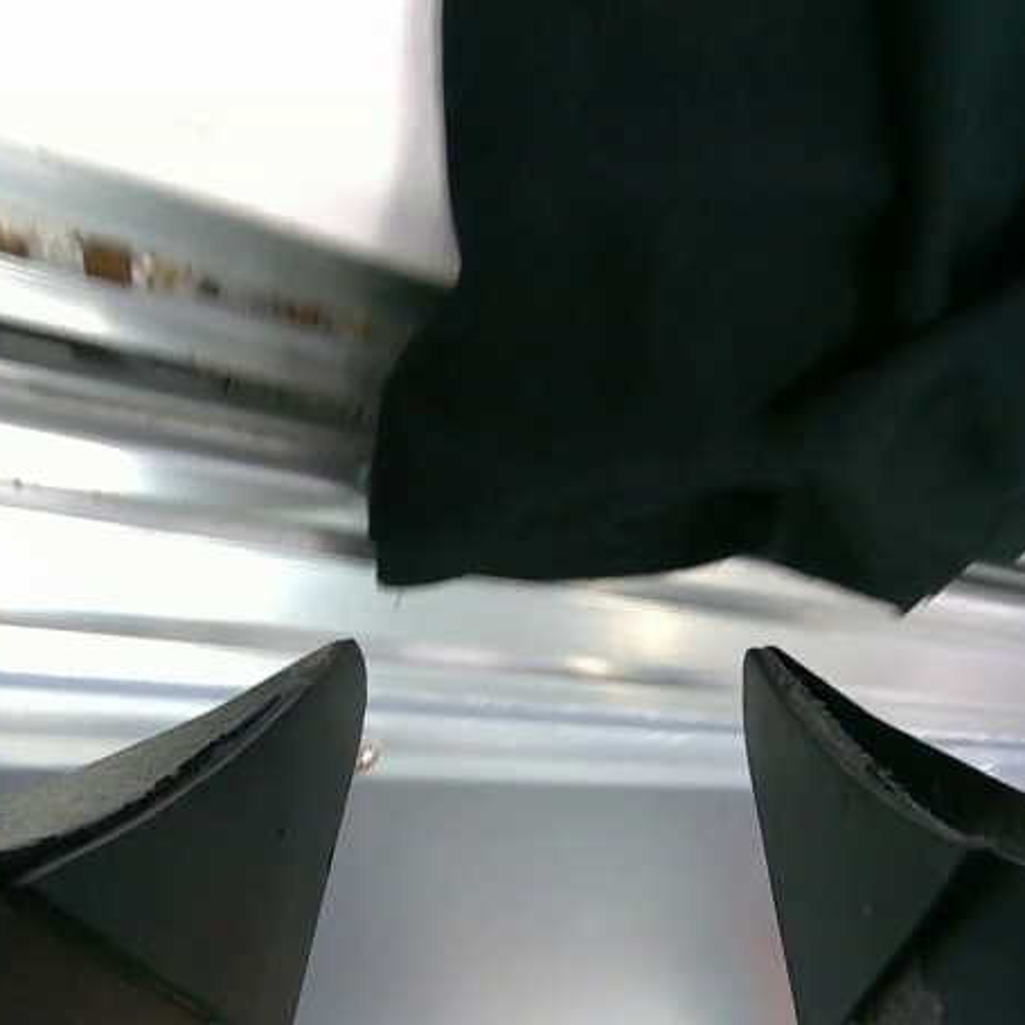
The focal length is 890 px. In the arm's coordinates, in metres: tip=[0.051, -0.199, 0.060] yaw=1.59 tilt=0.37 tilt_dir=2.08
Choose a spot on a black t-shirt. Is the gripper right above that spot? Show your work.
Black t-shirt: at (769, 296)
Where the gripper would land: (496, 512)
Offset right in the image ~ 0.054 m
Offset up in the image ~ 0.039 m
Image right, in the arm's axes = (cos(yaw), sin(yaw)) = (cos(1.59), sin(1.59)) = (-0.019, 1.000)
Image up, in the arm's axes = (-sin(yaw), cos(yaw)) = (-1.000, -0.019)
Move = offset right * image right + offset up * image up = 0.054 * (-0.019, 1.000) + 0.039 * (-1.000, -0.019) = (-0.040, 0.053) m
Goal = tip + move = (0.051, -0.199) + (-0.040, 0.053) = (0.011, -0.146) m
Distance to move = sqrt((-0.040)**2 + 0.053**2) = 0.066 m
Lined up (within 0.02 m)? 0.066 >= 0.02, so no
